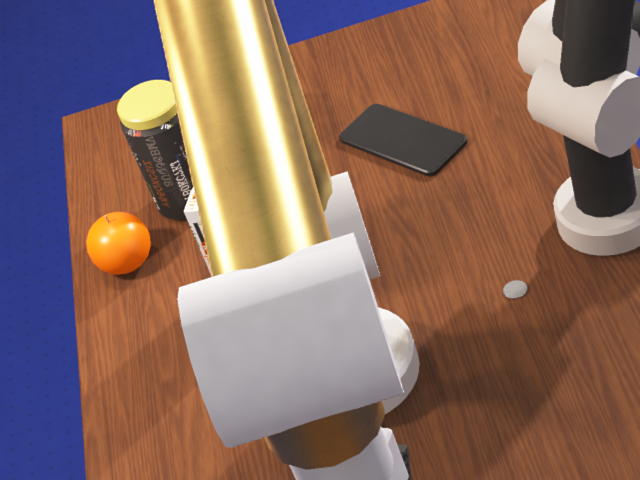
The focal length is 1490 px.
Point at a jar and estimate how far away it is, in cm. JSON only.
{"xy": [157, 144], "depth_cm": 159.0}
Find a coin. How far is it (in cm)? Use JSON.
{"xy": [515, 289], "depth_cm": 146.6}
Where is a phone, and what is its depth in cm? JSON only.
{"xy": [403, 139], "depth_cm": 166.4}
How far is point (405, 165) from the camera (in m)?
1.64
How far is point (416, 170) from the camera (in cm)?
162.7
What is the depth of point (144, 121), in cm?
157.1
